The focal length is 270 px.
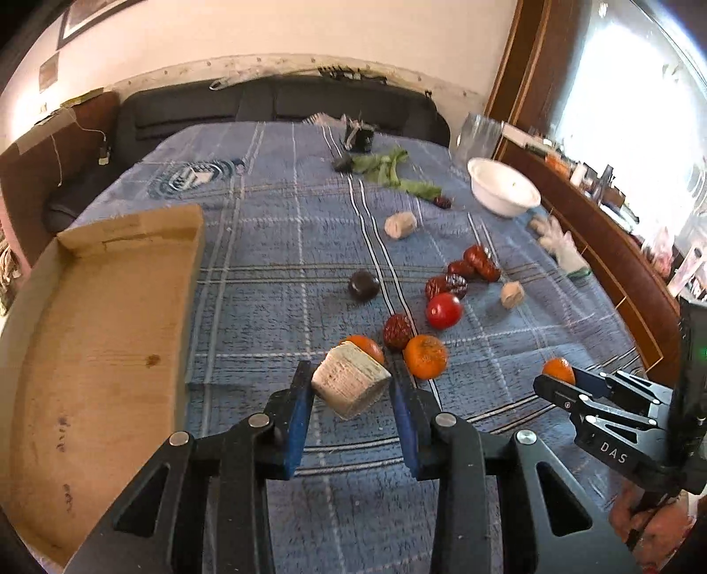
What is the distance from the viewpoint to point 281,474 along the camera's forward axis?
0.064 metres

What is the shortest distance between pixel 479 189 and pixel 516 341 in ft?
0.952

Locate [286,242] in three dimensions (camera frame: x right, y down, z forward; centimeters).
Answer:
(-6.5, -5.4, 25.9)

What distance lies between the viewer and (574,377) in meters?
0.163

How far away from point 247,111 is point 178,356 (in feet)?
4.306

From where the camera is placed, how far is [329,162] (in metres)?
0.416

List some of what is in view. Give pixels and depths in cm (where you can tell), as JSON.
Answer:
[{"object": "cardboard tray", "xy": [97, 336]}, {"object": "blue plaid cloth", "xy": [274, 247], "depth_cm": 25.1}]

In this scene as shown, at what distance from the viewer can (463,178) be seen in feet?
1.583

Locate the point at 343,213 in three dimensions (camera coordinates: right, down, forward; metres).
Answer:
(-0.010, -0.098, 0.308)

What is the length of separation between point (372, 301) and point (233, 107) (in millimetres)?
1302

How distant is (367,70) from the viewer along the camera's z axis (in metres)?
1.069

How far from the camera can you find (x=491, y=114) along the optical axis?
1.041 m

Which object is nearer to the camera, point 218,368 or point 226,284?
point 218,368

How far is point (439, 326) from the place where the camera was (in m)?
0.210

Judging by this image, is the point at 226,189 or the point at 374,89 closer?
the point at 226,189

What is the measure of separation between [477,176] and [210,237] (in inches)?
17.42

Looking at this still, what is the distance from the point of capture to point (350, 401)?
0.099 m

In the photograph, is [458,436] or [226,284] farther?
[226,284]
